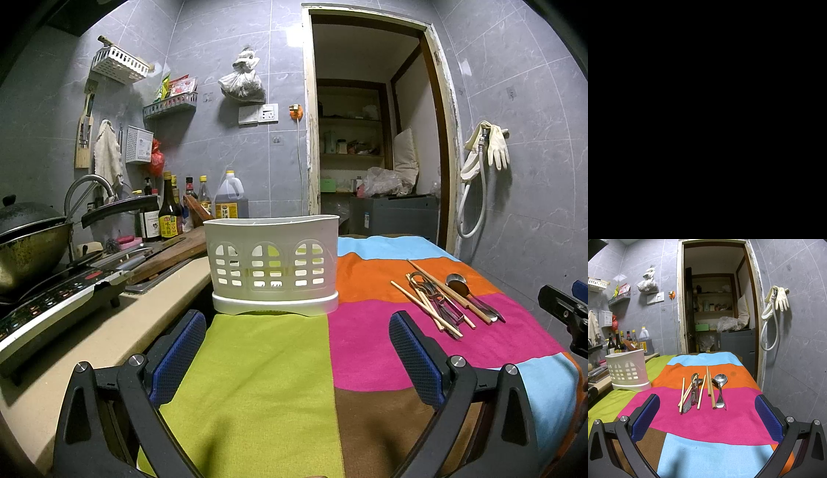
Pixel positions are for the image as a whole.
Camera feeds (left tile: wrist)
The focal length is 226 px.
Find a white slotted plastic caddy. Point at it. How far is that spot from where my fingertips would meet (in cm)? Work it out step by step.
Where the fingertips would meet: at (295, 307), depth ≈ 13.1 cm
White slotted plastic caddy: at (274, 265), depth ≈ 28.0 cm
Forward = object depth - fingertip depth = 28.0 - 13.1 = 14.9 cm
Right of the fingertips ≈ -2.6 cm
Down from the fingertips ≈ -1.4 cm
Distance = √(forward² + right² + down²) = √(14.9² + (-2.6)² + (-1.4)²) = 15.2 cm
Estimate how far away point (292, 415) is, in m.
0.136
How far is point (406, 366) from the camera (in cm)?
8.3
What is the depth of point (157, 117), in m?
0.790
